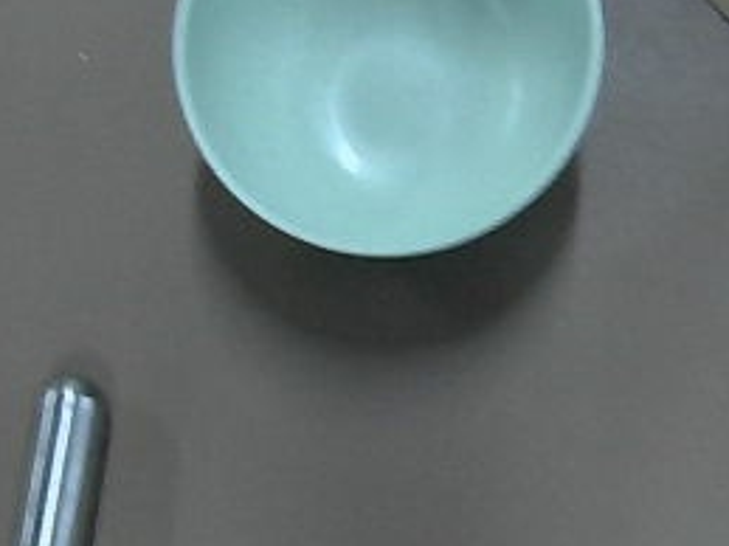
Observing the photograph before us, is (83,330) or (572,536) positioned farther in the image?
(83,330)

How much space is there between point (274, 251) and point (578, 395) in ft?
0.390

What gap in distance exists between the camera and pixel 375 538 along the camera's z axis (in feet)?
1.455

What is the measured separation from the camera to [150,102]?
19.09 inches

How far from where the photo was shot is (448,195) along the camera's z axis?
1.474ft

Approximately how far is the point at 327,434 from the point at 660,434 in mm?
115

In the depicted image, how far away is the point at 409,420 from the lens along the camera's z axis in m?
0.450

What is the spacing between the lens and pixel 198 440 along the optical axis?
46.0 cm

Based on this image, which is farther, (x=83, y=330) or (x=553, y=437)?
(x=83, y=330)

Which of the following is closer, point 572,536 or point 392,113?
point 572,536

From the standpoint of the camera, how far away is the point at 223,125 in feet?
1.419

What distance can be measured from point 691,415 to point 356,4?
0.185m

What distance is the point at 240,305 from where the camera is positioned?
1.530ft

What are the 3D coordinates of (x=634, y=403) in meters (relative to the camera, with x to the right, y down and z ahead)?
(0.092, 0.045, 0.438)

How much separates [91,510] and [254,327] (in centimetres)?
8.5

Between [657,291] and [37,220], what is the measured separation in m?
0.223

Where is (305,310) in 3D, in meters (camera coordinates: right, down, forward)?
(-0.021, 0.014, 0.462)

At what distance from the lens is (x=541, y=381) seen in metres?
0.445

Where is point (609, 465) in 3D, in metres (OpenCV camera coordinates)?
(0.083, 0.066, 0.436)

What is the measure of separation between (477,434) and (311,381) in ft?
0.201

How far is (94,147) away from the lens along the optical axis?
1.592 feet
